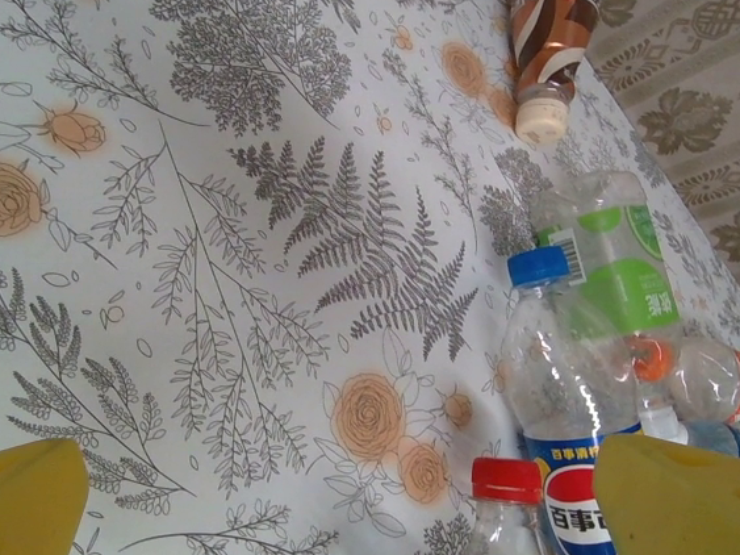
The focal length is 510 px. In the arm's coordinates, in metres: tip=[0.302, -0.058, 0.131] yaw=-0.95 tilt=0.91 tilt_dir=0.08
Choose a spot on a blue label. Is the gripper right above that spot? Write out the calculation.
Blue label: at (575, 525)
Going straight down, the gripper lands at: (160, 445)
Gap right in the picture: about 0.189 m
Gap up in the picture: about -0.042 m
Picture right, in the arm's axes = (cos(yaw), sin(yaw)) = (cos(-0.95), sin(-0.95)) = (0.582, -0.813)
Picture up, in the arm's axes = (-sin(yaw), cos(yaw)) = (0.813, 0.582)
Move = gap right * picture right + gap up * picture up = 0.189 * (0.582, -0.813) + (-0.042) * (0.813, 0.582) = (0.076, -0.178) m
Goal = tip + move = (0.302, -0.058) + (0.076, -0.178) = (0.378, -0.236) m
Length of the move = sqrt(0.076^2 + (-0.178)^2) = 0.194 m
Lined up (within 0.02 m)? 0.194 >= 0.02, so no
